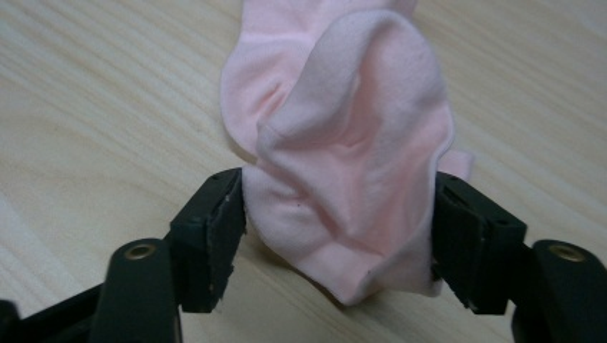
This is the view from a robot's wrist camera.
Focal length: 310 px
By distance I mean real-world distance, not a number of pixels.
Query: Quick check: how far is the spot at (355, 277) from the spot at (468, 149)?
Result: approximately 3.6 inches
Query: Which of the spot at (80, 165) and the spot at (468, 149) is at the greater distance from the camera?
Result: the spot at (468, 149)
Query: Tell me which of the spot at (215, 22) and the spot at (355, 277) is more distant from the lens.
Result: the spot at (215, 22)
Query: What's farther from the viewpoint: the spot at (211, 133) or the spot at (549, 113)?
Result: the spot at (549, 113)
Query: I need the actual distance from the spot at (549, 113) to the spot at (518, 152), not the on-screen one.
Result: approximately 1.3 inches
